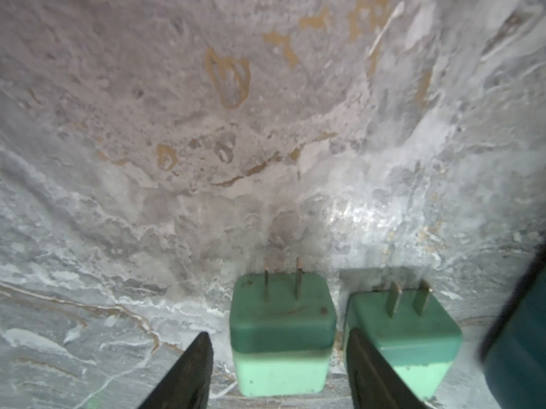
| the surface at (155,322) depth from viewpoint | 11.3 cm. |
| the surface at (132,259) camera depth | 9.8 cm. |
| depth at the surface at (72,302) | 10.7 cm. |
| the surface at (353,354) range from camera | 8.3 cm. |
| distance from camera to the surface at (475,54) | 7.1 cm. |
| the surface at (230,165) range from camera | 8.3 cm. |
